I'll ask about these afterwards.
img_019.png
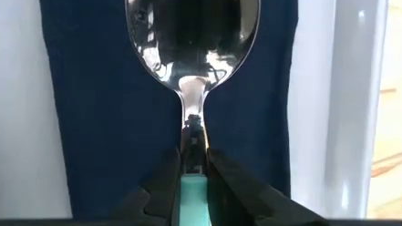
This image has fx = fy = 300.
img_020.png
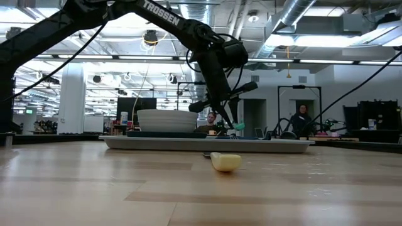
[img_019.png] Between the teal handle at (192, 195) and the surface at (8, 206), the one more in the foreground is the teal handle at (192, 195).
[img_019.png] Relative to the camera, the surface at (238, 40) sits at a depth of 0.096 m.
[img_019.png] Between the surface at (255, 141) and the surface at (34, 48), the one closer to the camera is the surface at (34, 48).
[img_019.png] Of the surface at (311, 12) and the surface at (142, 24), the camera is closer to the surface at (142, 24).
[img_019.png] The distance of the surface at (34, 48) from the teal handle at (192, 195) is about 0.088 m.
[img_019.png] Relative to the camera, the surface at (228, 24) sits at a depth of 0.094 m.
